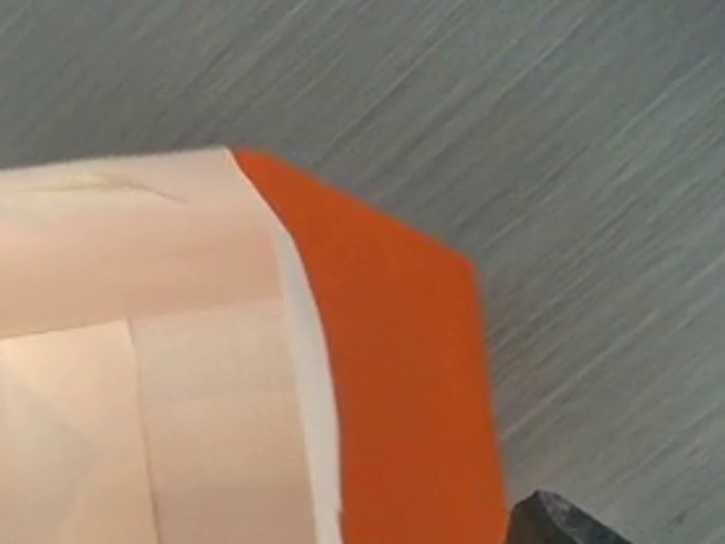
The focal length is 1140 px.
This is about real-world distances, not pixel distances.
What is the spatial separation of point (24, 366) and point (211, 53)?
5.83 inches

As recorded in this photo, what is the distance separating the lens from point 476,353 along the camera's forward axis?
15.45 inches

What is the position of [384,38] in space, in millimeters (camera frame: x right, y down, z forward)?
(7, -88, 444)

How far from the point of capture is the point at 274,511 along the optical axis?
0.428 metres

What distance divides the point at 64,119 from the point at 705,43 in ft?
0.819

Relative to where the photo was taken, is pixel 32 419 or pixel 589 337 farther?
pixel 32 419

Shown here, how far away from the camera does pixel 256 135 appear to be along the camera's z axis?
1.480 feet

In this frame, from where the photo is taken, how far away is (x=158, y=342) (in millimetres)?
450

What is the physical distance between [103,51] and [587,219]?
206 millimetres

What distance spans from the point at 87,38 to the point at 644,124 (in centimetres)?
22.4

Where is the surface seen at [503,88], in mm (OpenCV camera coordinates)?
(51, -67, 433)

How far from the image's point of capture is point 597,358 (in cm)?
41.5

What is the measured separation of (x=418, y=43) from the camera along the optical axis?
441 millimetres

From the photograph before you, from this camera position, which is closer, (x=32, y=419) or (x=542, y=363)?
(x=542, y=363)

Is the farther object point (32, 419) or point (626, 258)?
point (32, 419)

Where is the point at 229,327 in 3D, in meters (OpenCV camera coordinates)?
(-0.053, 0.022, 0.443)

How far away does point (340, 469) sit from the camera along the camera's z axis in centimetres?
18.2

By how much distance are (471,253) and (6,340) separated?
0.635 feet

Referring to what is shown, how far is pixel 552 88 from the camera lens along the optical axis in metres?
0.429

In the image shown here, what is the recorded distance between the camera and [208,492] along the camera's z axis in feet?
1.434

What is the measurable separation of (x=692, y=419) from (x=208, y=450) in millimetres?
180
